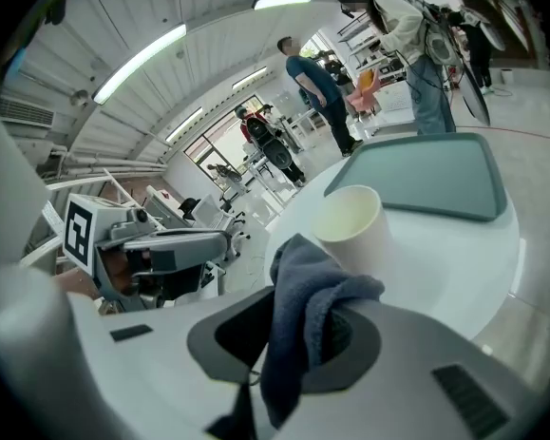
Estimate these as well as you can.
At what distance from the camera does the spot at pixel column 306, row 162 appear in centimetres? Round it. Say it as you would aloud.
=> Two hundred sixty-five centimetres.
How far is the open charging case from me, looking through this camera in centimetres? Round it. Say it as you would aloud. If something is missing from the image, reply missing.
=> missing
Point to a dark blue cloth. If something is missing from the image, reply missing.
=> column 299, row 268
